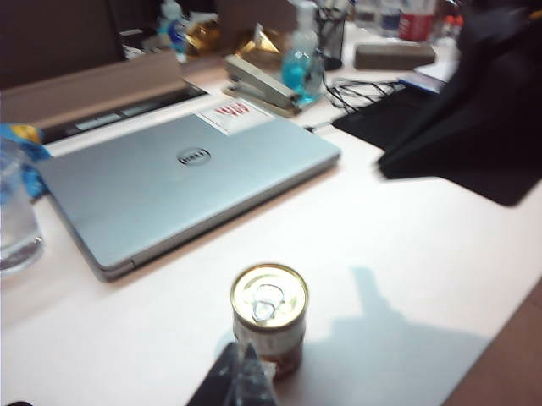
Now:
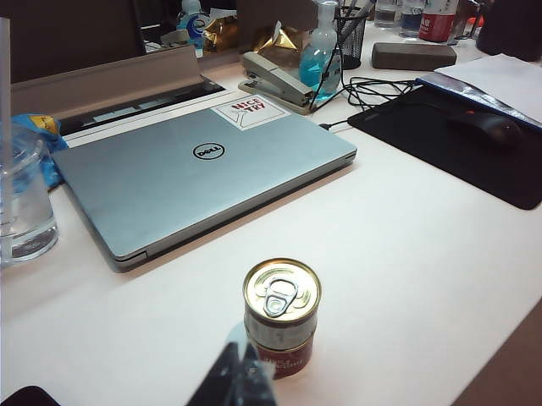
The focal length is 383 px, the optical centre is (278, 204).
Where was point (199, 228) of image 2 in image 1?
[186, 235]
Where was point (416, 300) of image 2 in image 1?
[403, 299]
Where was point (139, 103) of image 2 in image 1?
[122, 110]
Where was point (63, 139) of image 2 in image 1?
[45, 148]
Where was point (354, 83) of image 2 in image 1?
[337, 85]
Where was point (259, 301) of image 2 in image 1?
[247, 308]
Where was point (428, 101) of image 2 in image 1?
[411, 101]
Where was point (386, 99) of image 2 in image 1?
[370, 101]
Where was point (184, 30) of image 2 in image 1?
[165, 35]
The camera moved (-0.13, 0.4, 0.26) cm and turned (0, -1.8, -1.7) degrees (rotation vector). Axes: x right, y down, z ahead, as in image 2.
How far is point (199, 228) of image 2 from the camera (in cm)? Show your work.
Match in image 1: (186, 235)
Lens distortion: small
With the camera's turn undone = (186, 235) rotated by (0, 1.8, 1.7) degrees = (198, 232)
Shift in y = 232 - 228 = 4 px, too small to triangulate
Estimated depth: about 38.8 cm
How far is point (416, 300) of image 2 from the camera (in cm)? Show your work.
Match in image 1: (403, 299)
Lens distortion: small
With the camera's turn undone = (403, 299) rotated by (0, 1.8, 1.7) degrees = (414, 304)
Shift in y = 304 - 300 = 4 px, too small to triangulate
Estimated depth: about 34.1 cm
